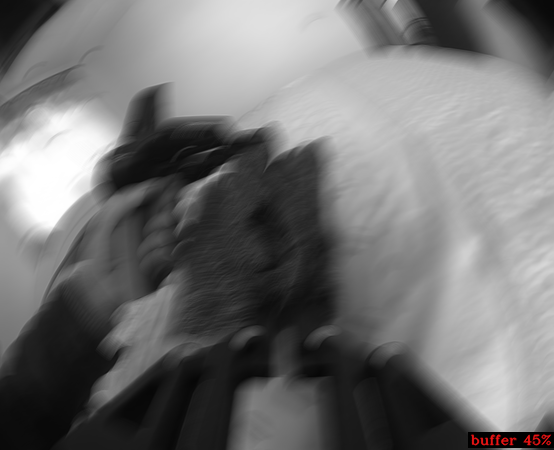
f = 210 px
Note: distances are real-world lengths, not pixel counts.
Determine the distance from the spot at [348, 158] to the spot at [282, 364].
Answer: I get 23 centimetres.
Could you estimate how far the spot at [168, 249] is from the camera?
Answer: 16 centimetres from the camera.
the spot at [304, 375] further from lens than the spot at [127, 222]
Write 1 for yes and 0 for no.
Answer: 0
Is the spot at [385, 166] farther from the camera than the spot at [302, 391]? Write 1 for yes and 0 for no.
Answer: 1
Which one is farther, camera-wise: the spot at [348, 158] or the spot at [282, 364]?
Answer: Farther: the spot at [348, 158]
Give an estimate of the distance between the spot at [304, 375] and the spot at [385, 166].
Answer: Best guess: 20 centimetres.
